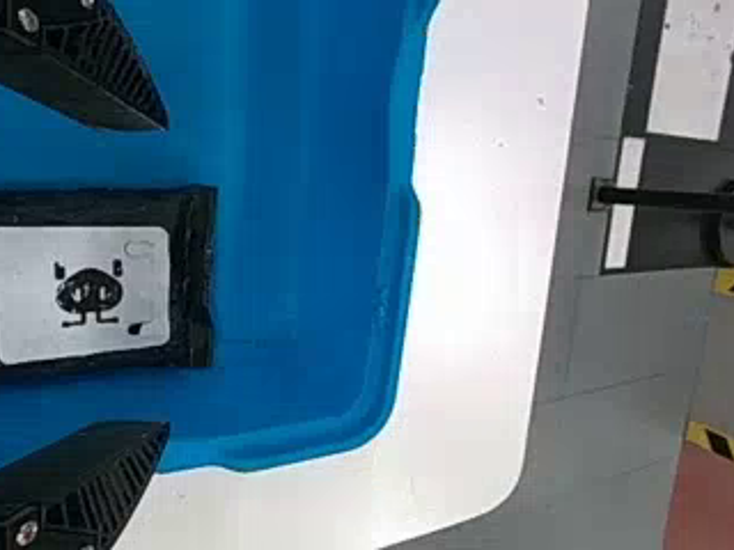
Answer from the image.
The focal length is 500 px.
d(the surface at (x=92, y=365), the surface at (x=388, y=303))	134 millimeters.
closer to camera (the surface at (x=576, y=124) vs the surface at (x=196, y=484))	The surface at (x=196, y=484).
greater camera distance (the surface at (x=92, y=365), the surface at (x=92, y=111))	The surface at (x=92, y=365).
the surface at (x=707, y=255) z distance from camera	1901 millimeters.
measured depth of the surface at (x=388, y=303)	232 millimeters.
